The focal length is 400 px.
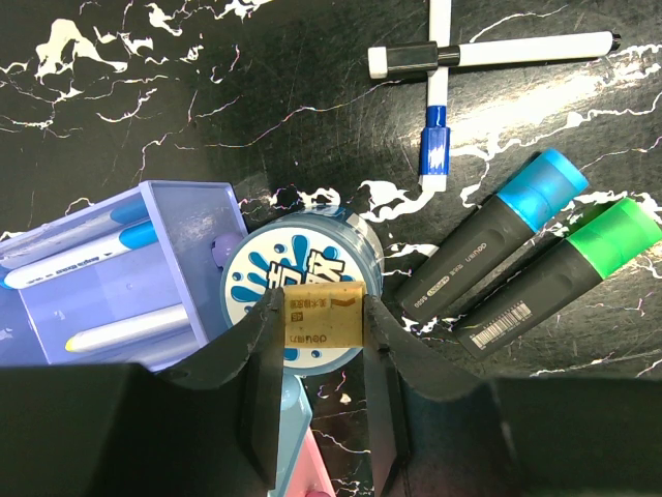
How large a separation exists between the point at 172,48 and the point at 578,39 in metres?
0.202

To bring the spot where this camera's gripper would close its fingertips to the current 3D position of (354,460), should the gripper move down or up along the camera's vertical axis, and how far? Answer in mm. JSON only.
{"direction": "down", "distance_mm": 110}

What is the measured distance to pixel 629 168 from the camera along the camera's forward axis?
0.193 meters

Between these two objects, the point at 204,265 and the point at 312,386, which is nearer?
the point at 204,265

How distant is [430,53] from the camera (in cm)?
17.8

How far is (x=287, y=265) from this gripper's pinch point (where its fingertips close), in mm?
22

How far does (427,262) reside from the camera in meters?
0.209

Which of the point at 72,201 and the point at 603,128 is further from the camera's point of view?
the point at 72,201

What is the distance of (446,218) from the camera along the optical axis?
21.2 cm

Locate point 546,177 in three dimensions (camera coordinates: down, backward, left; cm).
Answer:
(-3.5, -18.6, -9.9)

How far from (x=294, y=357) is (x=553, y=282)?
5.14 inches

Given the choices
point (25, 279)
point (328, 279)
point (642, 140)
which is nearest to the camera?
point (328, 279)

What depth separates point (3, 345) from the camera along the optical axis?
24.3 centimetres

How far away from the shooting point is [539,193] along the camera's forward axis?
0.614 ft

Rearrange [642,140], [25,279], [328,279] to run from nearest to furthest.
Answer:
[328,279]
[642,140]
[25,279]

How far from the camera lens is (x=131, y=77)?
0.223 meters

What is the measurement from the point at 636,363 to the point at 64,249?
32.8cm

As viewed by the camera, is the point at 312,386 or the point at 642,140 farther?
the point at 312,386

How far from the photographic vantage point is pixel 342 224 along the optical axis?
17.2cm

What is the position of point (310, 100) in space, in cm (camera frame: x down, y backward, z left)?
(-7.9, -21.1, 1.1)

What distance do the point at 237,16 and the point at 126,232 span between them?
0.430 feet

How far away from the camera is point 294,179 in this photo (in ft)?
0.724

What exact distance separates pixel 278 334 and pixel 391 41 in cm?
16.4

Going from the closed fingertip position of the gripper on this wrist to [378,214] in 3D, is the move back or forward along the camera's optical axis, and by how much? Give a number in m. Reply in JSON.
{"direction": "forward", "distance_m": 0.068}

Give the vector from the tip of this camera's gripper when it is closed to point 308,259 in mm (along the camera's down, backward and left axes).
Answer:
(-17, -6, 7)

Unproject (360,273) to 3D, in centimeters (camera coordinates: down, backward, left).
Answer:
(0.8, -15.3, -1.1)

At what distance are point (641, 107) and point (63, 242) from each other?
304 millimetres
